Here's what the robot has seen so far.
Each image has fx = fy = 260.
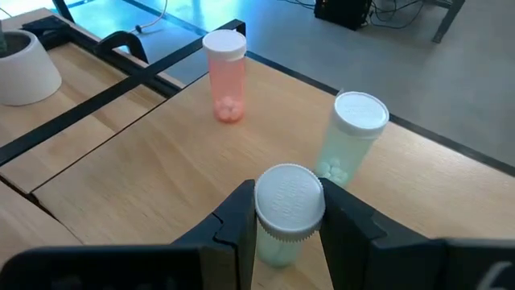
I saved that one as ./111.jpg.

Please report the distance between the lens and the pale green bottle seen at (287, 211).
8.5 cm, roughly.

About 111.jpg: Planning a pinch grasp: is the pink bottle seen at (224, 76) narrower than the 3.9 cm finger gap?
Yes.

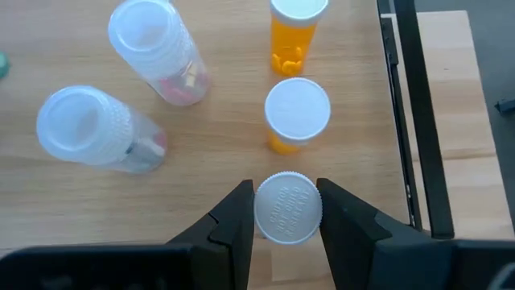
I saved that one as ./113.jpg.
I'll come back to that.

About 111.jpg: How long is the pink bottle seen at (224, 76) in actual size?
That's around 6.6 cm.

